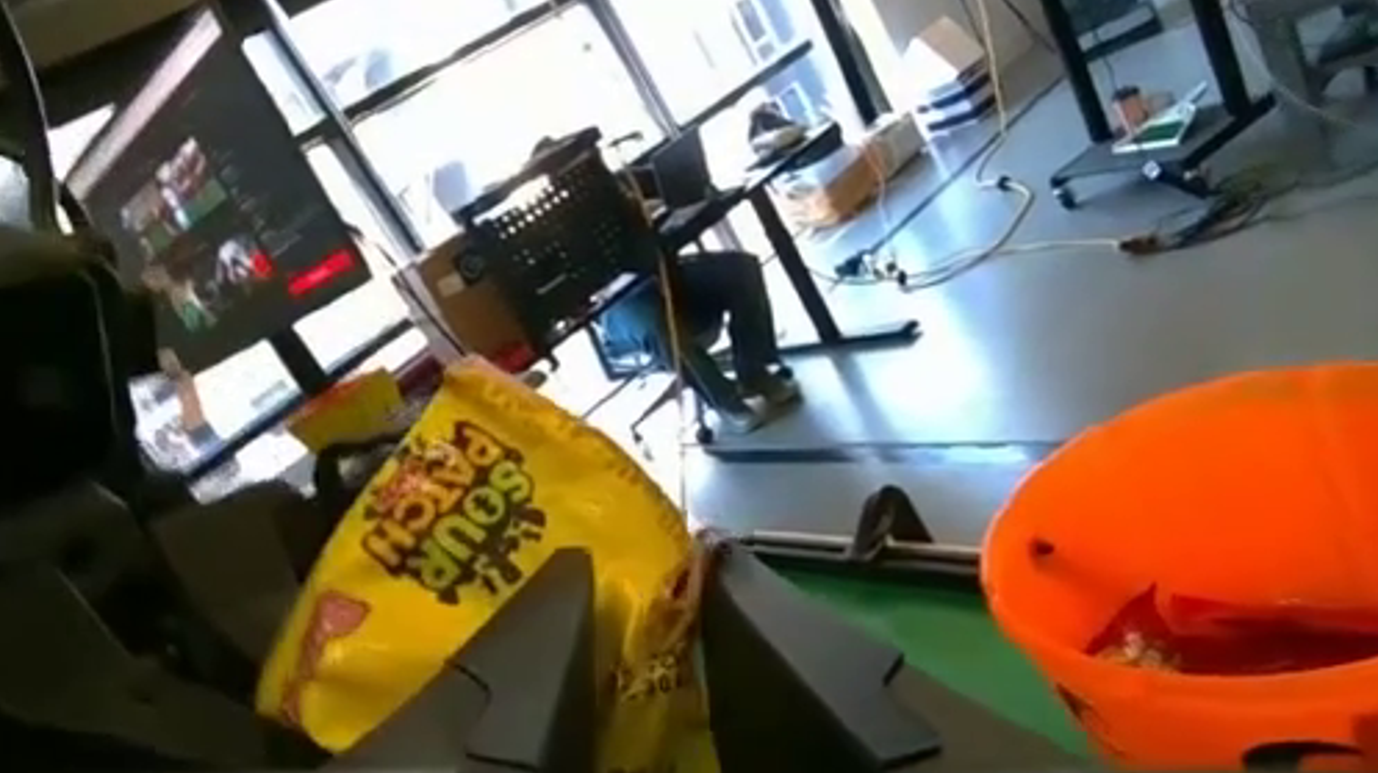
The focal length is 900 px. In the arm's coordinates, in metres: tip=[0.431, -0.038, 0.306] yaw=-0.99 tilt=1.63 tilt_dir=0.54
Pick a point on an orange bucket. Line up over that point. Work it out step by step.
Orange bucket: at (1249, 491)
Going straight down, the gripper lands at: (656, 585)
Gap right in the image ≈ 0.190 m
Gap up in the image ≈ 0.257 m
Image right, in the arm's axes = (cos(yaw), sin(yaw)) = (cos(-0.99), sin(-0.99)) = (0.549, -0.836)
Image up, in the arm's axes = (-sin(yaw), cos(yaw)) = (0.836, 0.549)
Move = gap right × image right + gap up × image up = 0.190 × (0.549, -0.836) + 0.257 × (0.836, 0.549) = (0.319, -0.018) m
Target = tip + move = (0.431, -0.038) + (0.319, -0.018) = (0.750, -0.056) m
Length of the move = √(0.319² + (-0.018)²) = 0.320 m
Lined up to begin with (within 0.02 m)? 0.320 ≥ 0.02, so no
